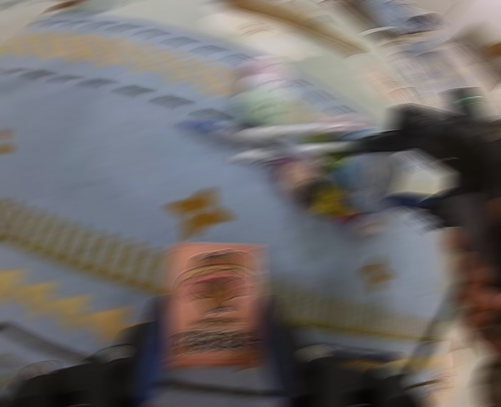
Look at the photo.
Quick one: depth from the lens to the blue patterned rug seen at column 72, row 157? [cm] Approx. 18.8 cm
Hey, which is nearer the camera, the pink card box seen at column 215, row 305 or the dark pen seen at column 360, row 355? The pink card box
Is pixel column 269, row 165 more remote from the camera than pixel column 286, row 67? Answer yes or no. No
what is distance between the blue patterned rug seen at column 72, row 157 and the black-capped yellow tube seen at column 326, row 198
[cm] Approx. 23.7 cm
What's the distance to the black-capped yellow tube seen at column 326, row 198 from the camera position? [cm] Approx. 24.6 cm
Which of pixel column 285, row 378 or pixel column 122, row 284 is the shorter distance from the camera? Pixel column 285, row 378
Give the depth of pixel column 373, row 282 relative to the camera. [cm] Approx. 25.8 cm
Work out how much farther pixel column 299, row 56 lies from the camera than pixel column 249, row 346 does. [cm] Approx. 30.5 cm
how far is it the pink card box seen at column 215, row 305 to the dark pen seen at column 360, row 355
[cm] Approx. 18.9 cm
